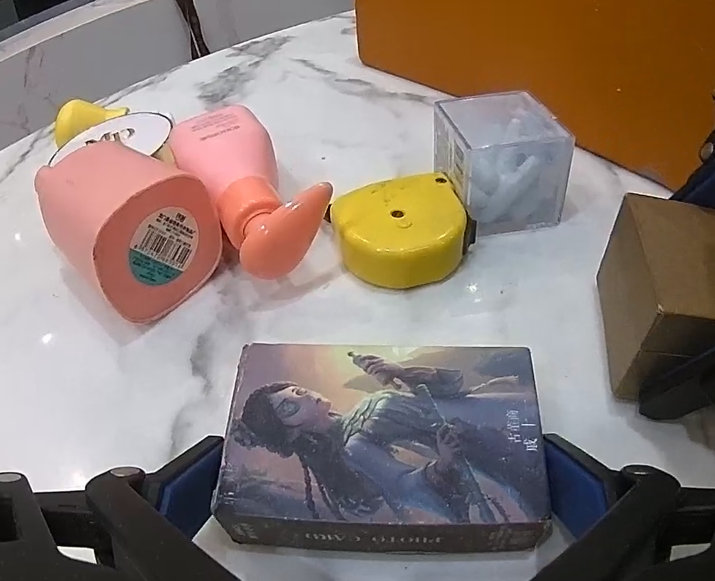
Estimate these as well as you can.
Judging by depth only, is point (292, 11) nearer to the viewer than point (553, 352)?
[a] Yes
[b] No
b

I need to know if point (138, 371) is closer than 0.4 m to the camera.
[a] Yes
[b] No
a

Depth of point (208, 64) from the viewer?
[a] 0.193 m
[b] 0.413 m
b

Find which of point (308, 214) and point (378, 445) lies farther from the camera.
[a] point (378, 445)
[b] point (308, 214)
b

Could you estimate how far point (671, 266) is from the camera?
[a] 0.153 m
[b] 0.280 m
a

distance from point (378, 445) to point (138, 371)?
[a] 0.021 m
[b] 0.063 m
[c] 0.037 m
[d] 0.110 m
d

